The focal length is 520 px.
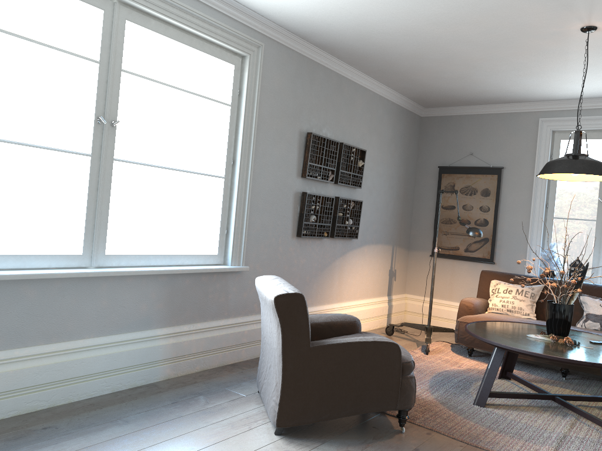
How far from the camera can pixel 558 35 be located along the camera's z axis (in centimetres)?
391

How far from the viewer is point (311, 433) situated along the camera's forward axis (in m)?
2.91

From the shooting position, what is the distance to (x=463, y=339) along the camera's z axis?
4.94 m

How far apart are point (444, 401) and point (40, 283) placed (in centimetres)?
271

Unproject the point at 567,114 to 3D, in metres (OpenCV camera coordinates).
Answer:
(2.91, -1.18, 5.71)

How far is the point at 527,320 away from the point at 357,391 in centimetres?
265

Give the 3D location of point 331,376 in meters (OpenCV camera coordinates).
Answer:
(0.17, 0.85, 2.86)

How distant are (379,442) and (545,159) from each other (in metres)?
4.19

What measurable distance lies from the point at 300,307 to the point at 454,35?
2611mm

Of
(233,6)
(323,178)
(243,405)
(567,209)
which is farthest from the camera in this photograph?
(567,209)

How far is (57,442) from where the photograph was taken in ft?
8.32

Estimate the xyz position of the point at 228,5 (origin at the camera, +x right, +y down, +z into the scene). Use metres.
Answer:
(-0.53, -1.59, 3.82)

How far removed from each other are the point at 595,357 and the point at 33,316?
3.36 meters

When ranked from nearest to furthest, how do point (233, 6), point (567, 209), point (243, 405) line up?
point (243, 405) < point (233, 6) < point (567, 209)

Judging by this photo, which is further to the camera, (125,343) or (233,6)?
(233,6)

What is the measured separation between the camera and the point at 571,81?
4984mm

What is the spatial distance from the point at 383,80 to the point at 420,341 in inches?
111

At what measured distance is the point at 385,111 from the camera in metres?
5.94

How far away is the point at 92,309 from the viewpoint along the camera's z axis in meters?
3.16

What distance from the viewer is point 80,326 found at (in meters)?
3.11

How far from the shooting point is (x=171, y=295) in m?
3.64

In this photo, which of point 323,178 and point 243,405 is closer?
point 243,405

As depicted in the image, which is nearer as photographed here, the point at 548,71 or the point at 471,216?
the point at 548,71
